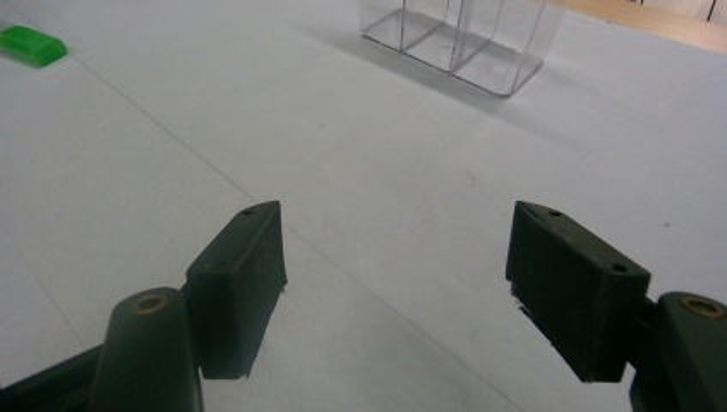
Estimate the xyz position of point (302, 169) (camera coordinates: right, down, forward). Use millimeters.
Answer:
(-33, -20, 207)

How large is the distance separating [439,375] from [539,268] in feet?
0.249

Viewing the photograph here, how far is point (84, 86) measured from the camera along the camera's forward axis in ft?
0.846

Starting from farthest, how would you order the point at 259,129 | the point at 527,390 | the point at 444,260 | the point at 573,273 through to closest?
the point at 259,129 > the point at 444,260 > the point at 527,390 > the point at 573,273

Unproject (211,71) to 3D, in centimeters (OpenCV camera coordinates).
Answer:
(-10.8, -9.6, 26.7)

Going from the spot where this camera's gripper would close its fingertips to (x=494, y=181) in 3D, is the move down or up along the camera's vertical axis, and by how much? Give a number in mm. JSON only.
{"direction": "up", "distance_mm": 20}

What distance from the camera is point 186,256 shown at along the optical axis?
17.5 cm

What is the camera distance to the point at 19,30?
281 mm

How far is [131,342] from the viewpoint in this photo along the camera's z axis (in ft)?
0.186

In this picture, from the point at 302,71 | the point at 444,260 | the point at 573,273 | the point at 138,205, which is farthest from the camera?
the point at 302,71

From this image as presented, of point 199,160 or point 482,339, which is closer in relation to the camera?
point 482,339

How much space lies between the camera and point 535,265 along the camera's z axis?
0.291 ft

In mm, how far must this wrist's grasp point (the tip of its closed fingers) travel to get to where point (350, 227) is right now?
73

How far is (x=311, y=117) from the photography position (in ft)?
0.767

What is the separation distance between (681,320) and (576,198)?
5.79 inches

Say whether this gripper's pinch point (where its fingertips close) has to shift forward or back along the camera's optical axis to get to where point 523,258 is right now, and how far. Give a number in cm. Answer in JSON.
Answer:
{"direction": "back", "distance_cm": 1.9}

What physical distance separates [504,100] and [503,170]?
0.206ft

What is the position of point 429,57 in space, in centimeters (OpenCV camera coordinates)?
(4.7, -10.4, 26.1)

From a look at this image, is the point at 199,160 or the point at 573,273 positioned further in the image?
the point at 199,160

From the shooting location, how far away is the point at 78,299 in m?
0.163

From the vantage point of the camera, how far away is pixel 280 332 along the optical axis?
6.04 inches

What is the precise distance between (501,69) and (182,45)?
23.7 centimetres

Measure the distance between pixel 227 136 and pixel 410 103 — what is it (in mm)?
116

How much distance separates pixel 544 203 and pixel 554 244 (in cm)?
12.2

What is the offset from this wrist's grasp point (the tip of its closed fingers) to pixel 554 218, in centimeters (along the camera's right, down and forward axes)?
(3.6, -0.3, -2.5)

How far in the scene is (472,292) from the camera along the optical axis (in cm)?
16.3

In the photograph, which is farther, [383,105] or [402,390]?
[383,105]
